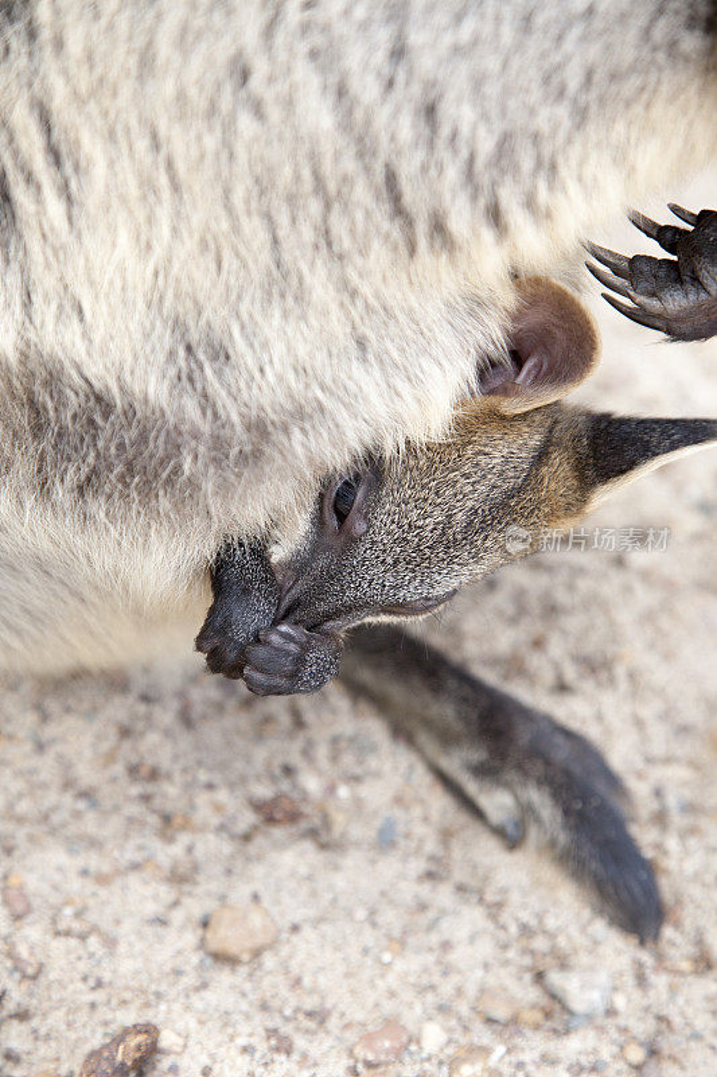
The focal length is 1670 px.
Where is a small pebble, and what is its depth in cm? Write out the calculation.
Position in the image: (240, 932)
Opposite edges: (205, 940), (275, 924)
Size in the image = √((275 - 205)² + (940 - 924)²) = 72 px
Actual size ≈ 2.4 cm
Distance from the camera = focal length × actual size / size in the image = 1670 × 2.4 / 72 = 55.7 cm
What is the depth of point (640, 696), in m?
0.664
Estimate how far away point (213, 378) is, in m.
0.490
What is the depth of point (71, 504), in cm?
51.4
